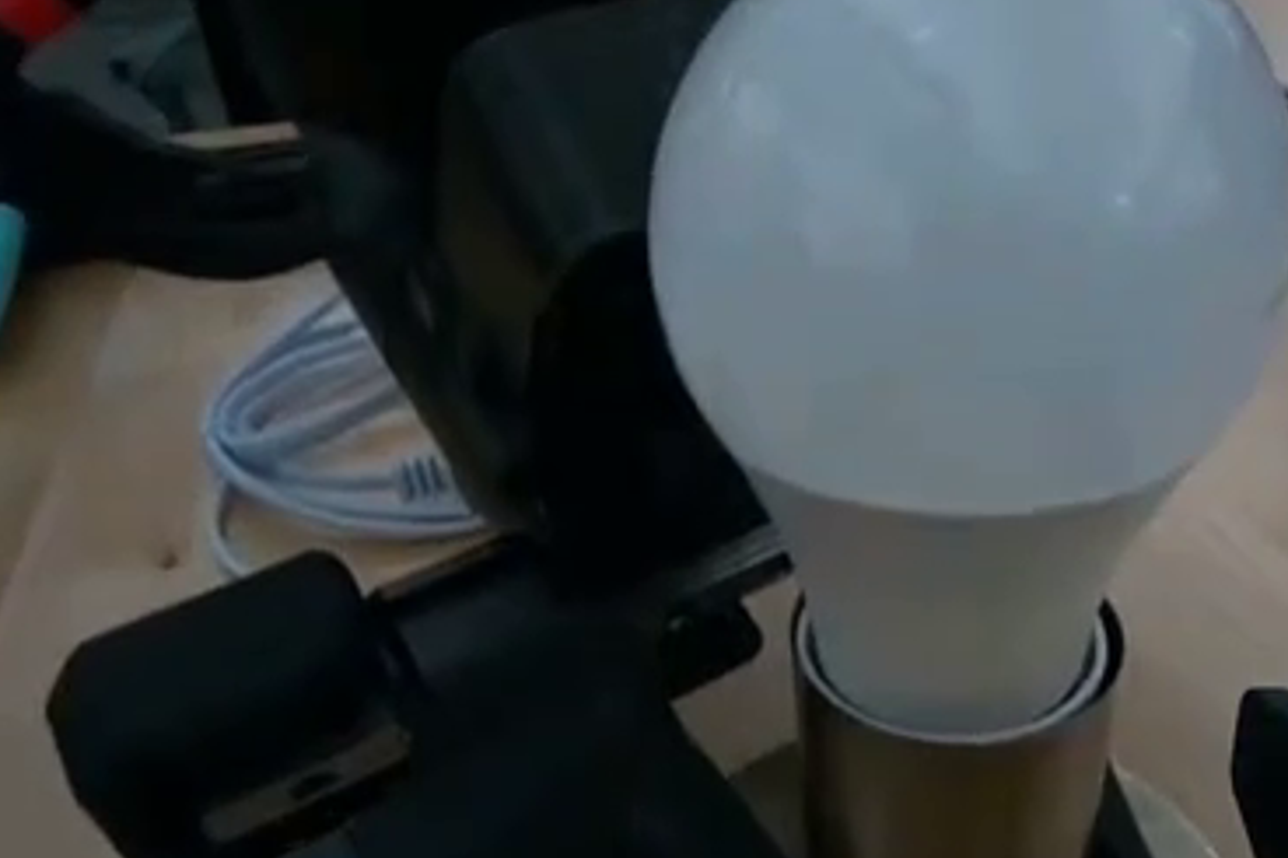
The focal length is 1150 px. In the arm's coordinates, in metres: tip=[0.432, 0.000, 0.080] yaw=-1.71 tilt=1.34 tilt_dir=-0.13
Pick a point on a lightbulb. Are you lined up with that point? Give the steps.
Lightbulb: at (974, 281)
Where the gripper would land if lowered straight down: below the picture
Error right in the picture ≈ 0.004 m
Error up in the picture ≈ 0.006 m
Picture right, in the arm's axes = (cos(yaw), sin(yaw)) = (cos(-1.71), sin(-1.71)) = (-0.139, -0.990)
Picture up, in the arm's axes = (-sin(yaw), cos(yaw)) = (0.990, -0.139)
Move = error right * picture right + error up * picture up = 0.004 * (-0.139, -0.990) + 0.006 * (0.990, -0.139) = (0.005, -0.005) m
Goal = tip + move = (0.432, 0.000) + (0.005, -0.005) = (0.437, -0.005) m
Length of the move = sqrt(0.005^2 + (-0.005)^2) = 0.007 m
Lined up (within 0.02 m)? 0.007 < 0.02, so yes
